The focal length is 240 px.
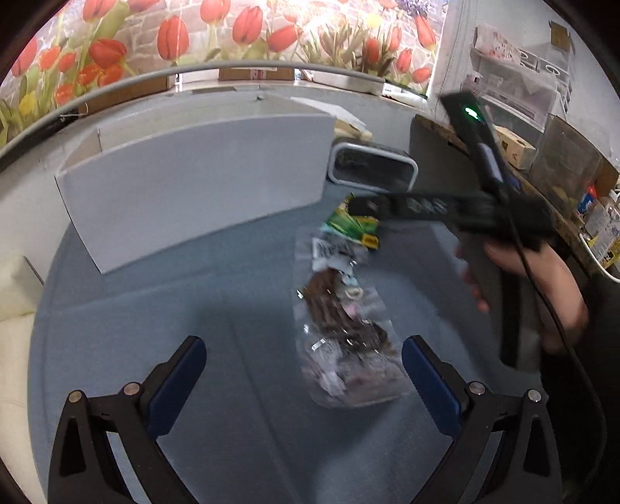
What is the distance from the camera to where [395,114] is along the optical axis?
54.6 cm

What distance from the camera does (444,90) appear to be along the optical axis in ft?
1.667

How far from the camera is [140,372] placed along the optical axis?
0.135 metres

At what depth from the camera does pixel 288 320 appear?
7.37 inches

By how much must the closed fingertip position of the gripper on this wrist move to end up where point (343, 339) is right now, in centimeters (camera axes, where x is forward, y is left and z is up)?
(4.6, -2.9, -2.0)

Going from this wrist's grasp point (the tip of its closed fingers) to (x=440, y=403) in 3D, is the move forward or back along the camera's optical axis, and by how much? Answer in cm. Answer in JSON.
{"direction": "back", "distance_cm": 6.1}

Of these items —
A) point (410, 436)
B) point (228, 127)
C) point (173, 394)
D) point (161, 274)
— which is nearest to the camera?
point (173, 394)

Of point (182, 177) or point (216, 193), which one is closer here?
point (182, 177)

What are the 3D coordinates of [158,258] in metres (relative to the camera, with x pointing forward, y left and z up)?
(0.210, 0.150, 0.011)

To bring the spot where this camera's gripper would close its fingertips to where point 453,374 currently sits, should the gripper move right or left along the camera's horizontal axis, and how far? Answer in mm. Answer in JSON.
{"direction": "right", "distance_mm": 58}

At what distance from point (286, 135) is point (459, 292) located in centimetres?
25.4

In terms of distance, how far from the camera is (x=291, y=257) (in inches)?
9.22

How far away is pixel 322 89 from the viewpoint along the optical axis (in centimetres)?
43.6

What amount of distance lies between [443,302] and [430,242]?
100 mm

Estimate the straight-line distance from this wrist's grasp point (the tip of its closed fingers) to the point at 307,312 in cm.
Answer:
6.3

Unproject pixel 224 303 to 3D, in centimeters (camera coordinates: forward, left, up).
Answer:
(18.9, 6.7, -2.9)

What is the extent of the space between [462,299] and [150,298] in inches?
12.63

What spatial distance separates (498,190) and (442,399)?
12.3 cm

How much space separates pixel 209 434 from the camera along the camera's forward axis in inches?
4.69

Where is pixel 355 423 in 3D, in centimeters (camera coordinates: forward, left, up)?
(13.7, -3.4, -10.8)

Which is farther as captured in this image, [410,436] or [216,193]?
[216,193]

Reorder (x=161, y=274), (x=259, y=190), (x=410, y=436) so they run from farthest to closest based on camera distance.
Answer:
(x=259, y=190) → (x=161, y=274) → (x=410, y=436)

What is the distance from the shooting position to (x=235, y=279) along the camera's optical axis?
20.7 centimetres

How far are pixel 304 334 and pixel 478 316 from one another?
19.8 centimetres

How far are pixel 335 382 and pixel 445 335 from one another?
11.9 centimetres

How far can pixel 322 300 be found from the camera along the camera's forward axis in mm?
193
